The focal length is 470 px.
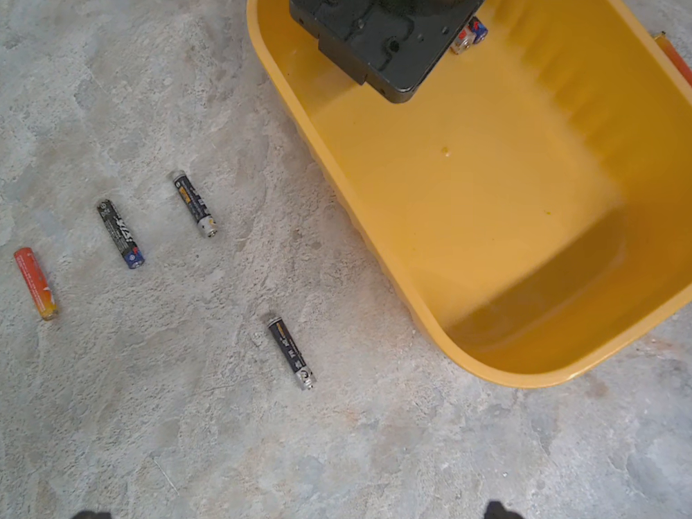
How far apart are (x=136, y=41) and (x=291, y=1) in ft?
0.516

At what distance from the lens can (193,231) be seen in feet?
0.894

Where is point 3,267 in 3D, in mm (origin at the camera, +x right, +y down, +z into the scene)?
(-207, 4, 261)

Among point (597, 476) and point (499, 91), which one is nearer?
point (597, 476)

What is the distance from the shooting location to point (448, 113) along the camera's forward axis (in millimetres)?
291

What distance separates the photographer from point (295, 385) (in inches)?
10.23

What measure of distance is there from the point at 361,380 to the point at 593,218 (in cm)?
16.1

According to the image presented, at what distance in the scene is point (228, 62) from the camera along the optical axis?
0.961 feet

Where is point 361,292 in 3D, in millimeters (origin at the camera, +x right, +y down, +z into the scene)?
(7, 19, 271)

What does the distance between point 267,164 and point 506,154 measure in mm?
144

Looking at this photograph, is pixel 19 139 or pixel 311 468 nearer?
pixel 311 468

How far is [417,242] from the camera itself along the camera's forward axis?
0.907 ft

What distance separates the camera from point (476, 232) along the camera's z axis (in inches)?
10.98

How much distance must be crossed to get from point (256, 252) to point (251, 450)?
10.4 centimetres

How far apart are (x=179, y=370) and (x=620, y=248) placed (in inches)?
10.24

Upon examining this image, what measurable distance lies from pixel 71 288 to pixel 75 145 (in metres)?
0.085

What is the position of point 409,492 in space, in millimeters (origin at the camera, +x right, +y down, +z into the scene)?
(33, 117, 254)

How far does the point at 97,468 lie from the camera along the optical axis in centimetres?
24.5

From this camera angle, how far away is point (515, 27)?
296 millimetres

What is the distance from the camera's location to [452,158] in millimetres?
286

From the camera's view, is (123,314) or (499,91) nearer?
(123,314)
